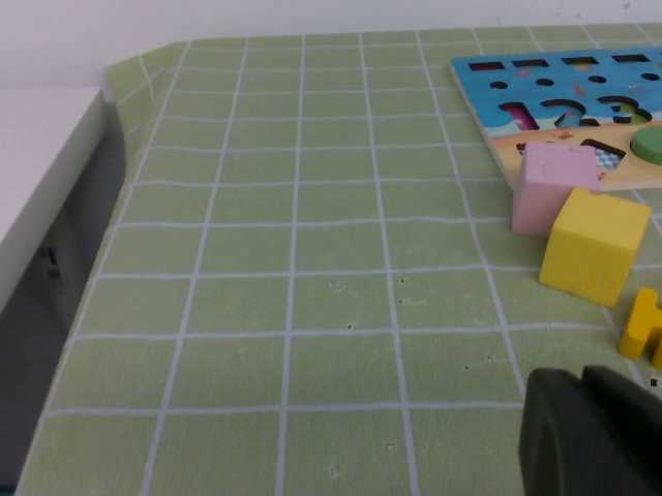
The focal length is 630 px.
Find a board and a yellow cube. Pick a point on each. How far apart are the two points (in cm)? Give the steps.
Board: pixel (577, 97), depth ≈ 44.9 cm
Yellow cube: pixel (598, 229), depth ≈ 28.0 cm
Offset in the image plane ≈ 11.5 cm
Depth offset = 44.9 - 28.0 = 16.9 cm
Distance = √(offset in the image plane² + depth offset²) = √(11.5² + 16.9²) = 20.4 cm
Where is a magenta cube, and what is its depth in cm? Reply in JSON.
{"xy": [554, 167], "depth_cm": 31.9}
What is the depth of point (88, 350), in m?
0.28
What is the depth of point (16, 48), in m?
0.57
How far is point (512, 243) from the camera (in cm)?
33.3
